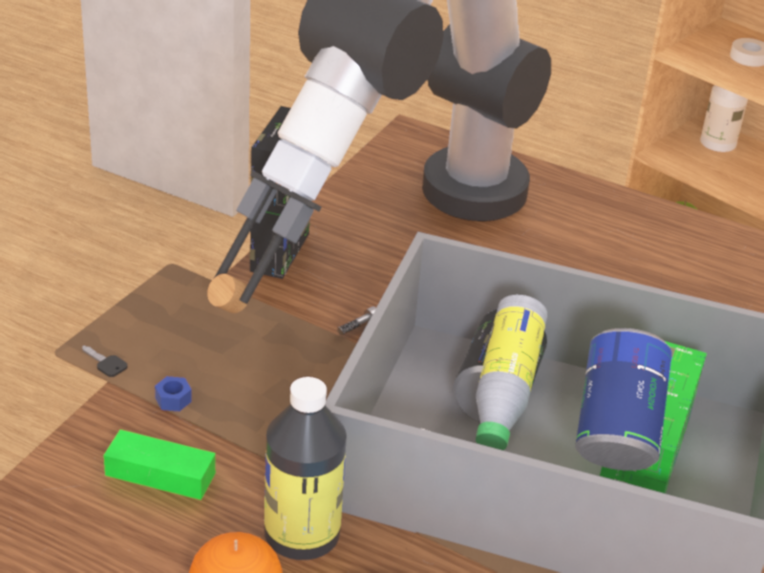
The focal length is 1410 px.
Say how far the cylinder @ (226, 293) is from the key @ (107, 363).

0.15 m

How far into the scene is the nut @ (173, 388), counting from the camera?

1.43 m

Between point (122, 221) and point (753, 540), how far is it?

2.23 m

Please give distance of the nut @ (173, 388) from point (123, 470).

0.13 m

